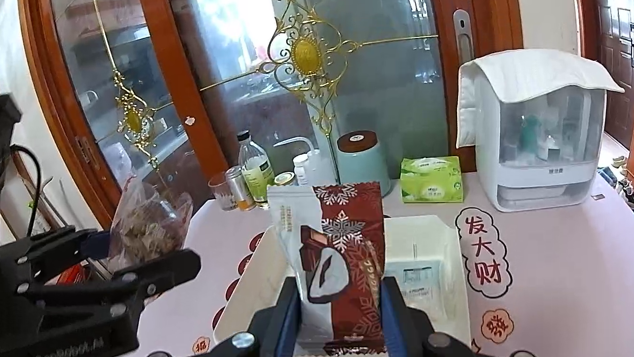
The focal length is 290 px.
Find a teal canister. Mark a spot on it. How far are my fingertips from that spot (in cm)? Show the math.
Where the fingertips would meet: pixel (342, 289), depth ≈ 12.9 cm
Teal canister: pixel (361, 157), depth ≈ 57.2 cm
Forward = object depth - fingertip depth = 57.2 - 12.9 = 44.3 cm
Right of the fingertips ≈ 4.2 cm
Down from the fingertips ≈ -13.9 cm
Total distance = sqrt(forward^2 + right^2 + down^2) = sqrt(44.3^2 + 4.2^2 + (-13.9)^2) = 46.6 cm
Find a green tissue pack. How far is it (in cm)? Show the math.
Location: (432, 181)
Opposite edges: (432, 157), (432, 202)
Size in the image = 202 - 157 = 45 px
True size ≈ 9.1 cm
Distance = focal length * true size / size in the image = 290 * 9.1 / 45 = 58.6 cm
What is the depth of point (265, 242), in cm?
47.0
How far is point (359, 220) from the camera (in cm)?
11.4
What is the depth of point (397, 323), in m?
0.085
